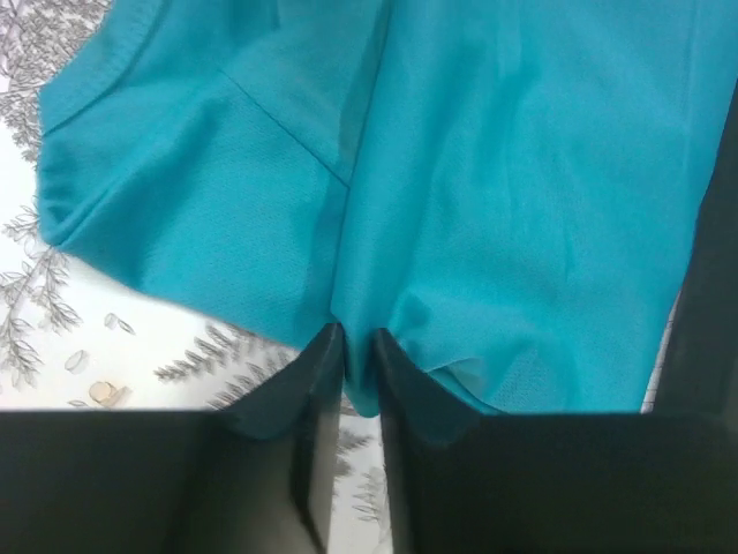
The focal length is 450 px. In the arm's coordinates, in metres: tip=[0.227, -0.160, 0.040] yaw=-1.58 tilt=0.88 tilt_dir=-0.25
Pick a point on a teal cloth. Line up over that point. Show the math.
Teal cloth: at (473, 178)
Spot straight below the gripper: (355, 335)
Gap right in the image ≈ 0.047 m
Gap up in the image ≈ 0.056 m
Image right, in the arm's axes = (cos(yaw), sin(yaw)) = (cos(-1.58), sin(-1.58)) = (-0.009, -1.000)
Image up, in the arm's axes = (-sin(yaw), cos(yaw)) = (1.000, -0.009)
Move = gap right · image right + gap up · image up = 0.047 · (-0.009, -1.000) + 0.056 · (1.000, -0.009) = (0.056, -0.048) m
New position = tip + move = (0.227, -0.160) + (0.056, -0.048) = (0.283, -0.208) m
Length of the move = √(0.056² + (-0.048)²) = 0.074 m
Already lined up (within 0.02 m)? 0.074 ≥ 0.02, so no
